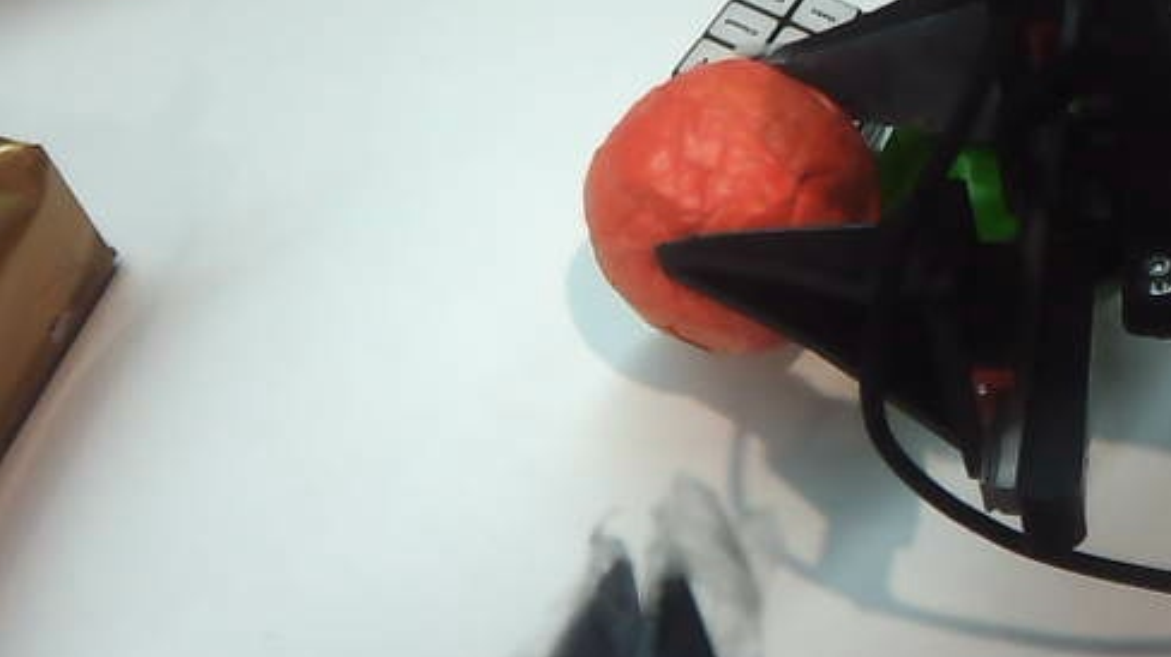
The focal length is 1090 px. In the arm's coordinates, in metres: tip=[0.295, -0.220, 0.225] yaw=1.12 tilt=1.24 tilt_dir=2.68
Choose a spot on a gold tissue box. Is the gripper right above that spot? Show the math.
Gold tissue box: pixel (37, 264)
Going straight down, the gripper lands: below the image
Offset right in the image ≈ -0.166 m
Offset up in the image ≈ 0.132 m
Image right, in the arm's axes = (cos(yaw), sin(yaw)) = (cos(1.12), sin(1.12)) = (0.436, 0.900)
Image up, in the arm's axes = (-sin(yaw), cos(yaw)) = (-0.900, 0.436)
Move = offset right × image right + offset up × image up = -0.166 × (0.436, 0.900) + 0.132 × (-0.900, 0.436) = (-0.191, -0.092) m
New position = tip + move = (0.295, -0.220) + (-0.191, -0.092) = (0.104, -0.312) m
Distance to move = √((-0.191)² + (-0.092)²) = 0.212 m
Lined up (within 0.02 m)? 0.212 ≥ 0.02, so no
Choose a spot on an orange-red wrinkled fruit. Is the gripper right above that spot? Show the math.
Orange-red wrinkled fruit: pixel (735, 145)
Going straight down, the gripper lands: below the image
Offset right in the image ≈ 0.010 m
Offset up in the image ≈ 0.136 m
Image right, in the arm's axes = (cos(yaw), sin(yaw)) = (cos(1.12), sin(1.12)) = (0.436, 0.900)
Image up, in the arm's axes = (-sin(yaw), cos(yaw)) = (-0.900, 0.436)
Move = offset right × image right + offset up × image up = 0.010 × (0.436, 0.900) + 0.136 × (-0.900, 0.436) = (-0.118, 0.068) m
New position = tip + move = (0.295, -0.220) + (-0.118, 0.068) = (0.177, -0.152) m
Distance to move = √((-0.118)² + 0.068²) = 0.136 m
Lined up (within 0.02 m)? 0.136 ≥ 0.02, so no
